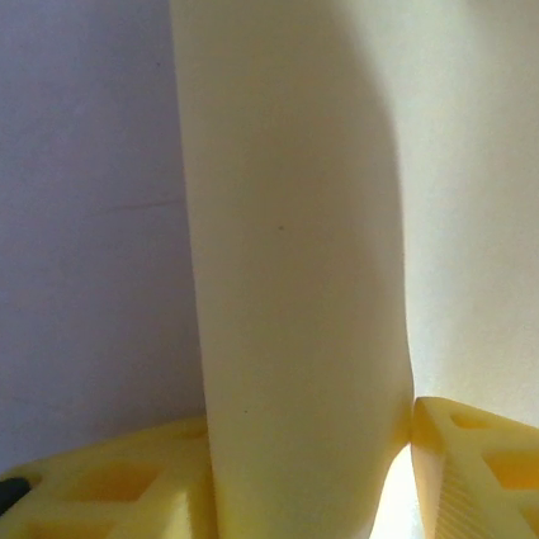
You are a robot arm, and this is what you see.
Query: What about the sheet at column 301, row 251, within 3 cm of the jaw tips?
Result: no
